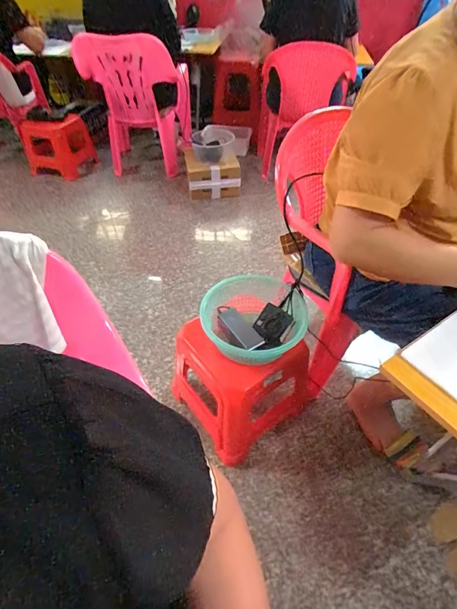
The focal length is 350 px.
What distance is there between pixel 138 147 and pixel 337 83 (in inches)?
56.79

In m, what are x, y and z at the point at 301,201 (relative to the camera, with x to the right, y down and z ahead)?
(0.198, -0.278, 0.957)

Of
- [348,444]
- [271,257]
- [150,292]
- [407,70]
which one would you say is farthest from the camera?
[271,257]

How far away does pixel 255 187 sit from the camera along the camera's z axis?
2098 millimetres

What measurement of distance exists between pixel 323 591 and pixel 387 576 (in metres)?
0.146

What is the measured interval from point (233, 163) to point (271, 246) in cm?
65.8

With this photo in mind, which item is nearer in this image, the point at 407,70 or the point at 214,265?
the point at 407,70

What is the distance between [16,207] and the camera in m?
1.950

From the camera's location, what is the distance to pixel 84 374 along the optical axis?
21.4cm

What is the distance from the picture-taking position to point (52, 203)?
6.320ft

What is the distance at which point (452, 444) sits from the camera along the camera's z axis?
34.32 inches

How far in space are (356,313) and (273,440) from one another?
0.422m

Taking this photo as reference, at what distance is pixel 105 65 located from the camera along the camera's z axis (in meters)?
1.648

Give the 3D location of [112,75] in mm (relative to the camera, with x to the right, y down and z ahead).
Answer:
(-554, -1095, 1696)

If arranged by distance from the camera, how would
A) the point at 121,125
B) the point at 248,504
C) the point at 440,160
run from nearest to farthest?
1. the point at 440,160
2. the point at 248,504
3. the point at 121,125

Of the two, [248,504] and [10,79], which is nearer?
[248,504]

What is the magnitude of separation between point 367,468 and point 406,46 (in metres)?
0.922

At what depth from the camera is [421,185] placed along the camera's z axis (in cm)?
62.0

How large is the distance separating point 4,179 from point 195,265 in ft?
4.119

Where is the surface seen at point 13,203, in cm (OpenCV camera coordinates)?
(-118.1, -55.4, 194.7)

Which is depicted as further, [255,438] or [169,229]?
[169,229]

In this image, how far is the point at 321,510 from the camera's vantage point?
0.862 metres

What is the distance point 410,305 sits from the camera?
733mm
